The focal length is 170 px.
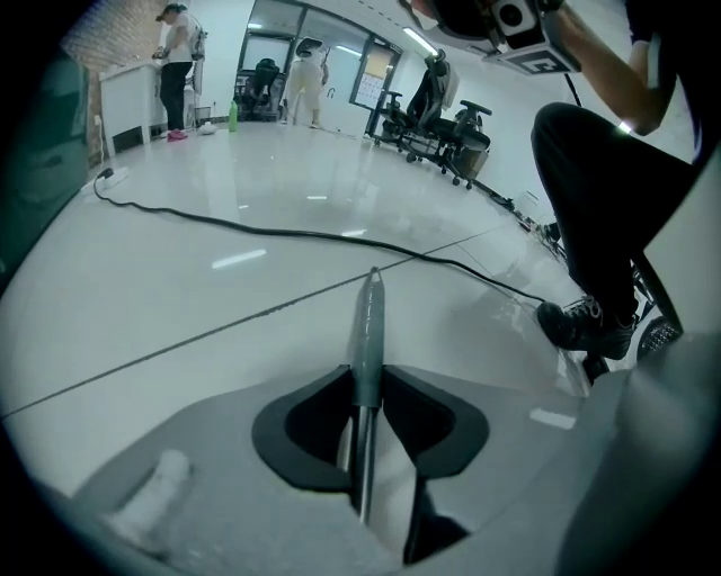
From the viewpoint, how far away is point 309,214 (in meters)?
0.221

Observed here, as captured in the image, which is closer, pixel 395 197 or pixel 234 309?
pixel 234 309

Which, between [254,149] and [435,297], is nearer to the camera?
[435,297]

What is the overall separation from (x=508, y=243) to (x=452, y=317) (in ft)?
1.863

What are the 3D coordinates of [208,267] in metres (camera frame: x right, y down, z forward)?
(-0.144, -0.016, 0.124)

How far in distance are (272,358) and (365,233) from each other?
0.187 metres

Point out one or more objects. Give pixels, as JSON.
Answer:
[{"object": "broom", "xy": [370, 327]}]

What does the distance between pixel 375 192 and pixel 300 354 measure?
0.370m

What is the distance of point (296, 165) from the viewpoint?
366 millimetres

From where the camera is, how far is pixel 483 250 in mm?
344

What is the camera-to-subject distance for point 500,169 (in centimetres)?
241.2

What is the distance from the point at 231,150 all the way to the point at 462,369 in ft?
2.603

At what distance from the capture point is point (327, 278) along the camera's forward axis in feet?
0.518

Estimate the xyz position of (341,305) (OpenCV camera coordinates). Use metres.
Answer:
(-0.020, 0.018, 0.143)

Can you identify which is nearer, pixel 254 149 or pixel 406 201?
pixel 406 201

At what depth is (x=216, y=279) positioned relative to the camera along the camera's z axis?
0.120m

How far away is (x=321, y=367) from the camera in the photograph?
0.348 feet

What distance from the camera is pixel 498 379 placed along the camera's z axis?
0.136 m
